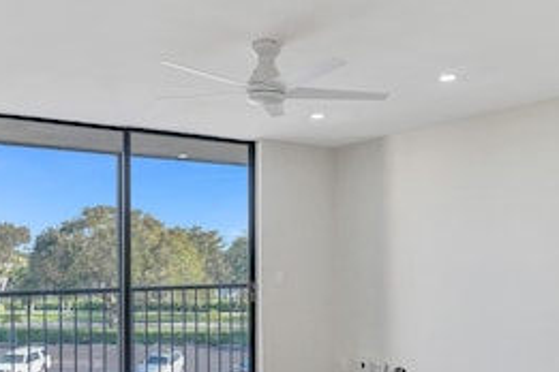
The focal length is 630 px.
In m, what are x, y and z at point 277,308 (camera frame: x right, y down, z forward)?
(-0.03, 1.15, 5.76)

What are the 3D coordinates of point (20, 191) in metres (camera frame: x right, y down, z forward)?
(-2.03, 0.06, 4.92)

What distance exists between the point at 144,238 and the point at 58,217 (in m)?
0.73

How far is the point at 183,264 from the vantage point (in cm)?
570

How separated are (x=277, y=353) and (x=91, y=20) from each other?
12.2 feet

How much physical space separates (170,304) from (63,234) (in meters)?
1.21

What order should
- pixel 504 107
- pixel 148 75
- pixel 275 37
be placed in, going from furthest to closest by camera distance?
pixel 504 107 > pixel 148 75 > pixel 275 37

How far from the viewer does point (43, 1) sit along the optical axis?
269cm

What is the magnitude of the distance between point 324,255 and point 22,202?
2806mm

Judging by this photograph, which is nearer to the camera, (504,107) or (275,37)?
(275,37)

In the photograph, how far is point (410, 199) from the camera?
5468mm

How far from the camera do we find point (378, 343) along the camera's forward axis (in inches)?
222

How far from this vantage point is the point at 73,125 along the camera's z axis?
16.4 ft

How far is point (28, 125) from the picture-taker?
4.89 meters

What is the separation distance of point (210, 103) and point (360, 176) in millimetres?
2067

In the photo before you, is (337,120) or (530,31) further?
(337,120)

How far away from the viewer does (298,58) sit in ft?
11.3

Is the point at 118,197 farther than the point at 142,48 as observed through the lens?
Yes

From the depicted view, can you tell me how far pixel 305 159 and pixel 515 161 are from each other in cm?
203

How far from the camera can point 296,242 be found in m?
5.98

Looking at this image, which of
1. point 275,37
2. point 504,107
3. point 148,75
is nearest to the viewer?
point 275,37

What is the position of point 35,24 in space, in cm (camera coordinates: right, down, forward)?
(-112, -73, 295)

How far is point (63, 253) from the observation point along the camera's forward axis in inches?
200
